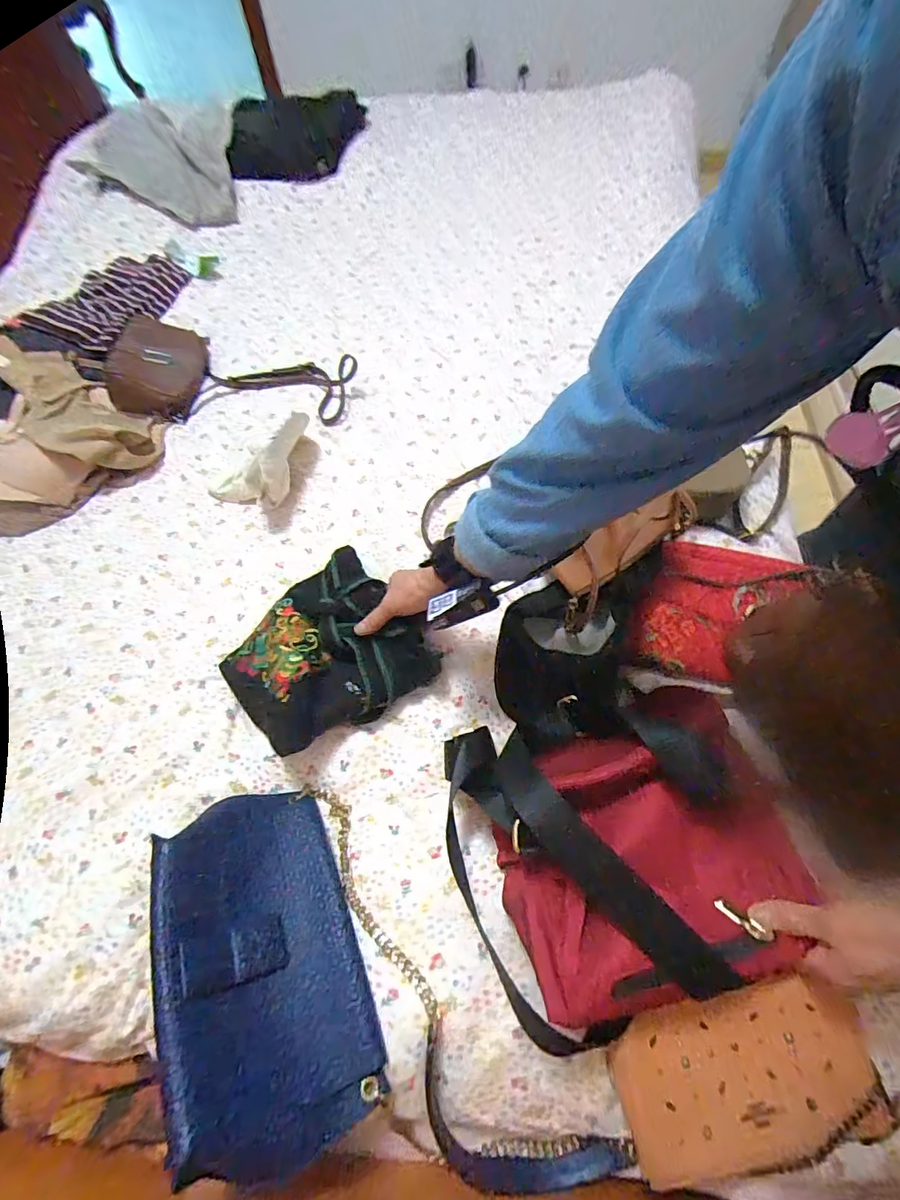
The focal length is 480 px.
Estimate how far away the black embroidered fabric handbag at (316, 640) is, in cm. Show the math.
Edge pixels: (265, 738), (422, 620)
Actual size ≈ 23.7 cm
Size in pixels = √((422 - 265)² + (738 - 620)²) = 196 px
Depth = focal length × actual size / size in pixels = 480 × 23.7 / 196 = 58.0 cm
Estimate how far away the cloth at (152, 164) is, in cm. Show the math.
Edge pixels: (67, 162), (228, 162)
Actual size ≈ 34.6 cm
Size in pixels = 228 - 67 = 161 px
Depth = focal length × actual size / size in pixels = 480 × 34.6 / 161 = 103.2 cm
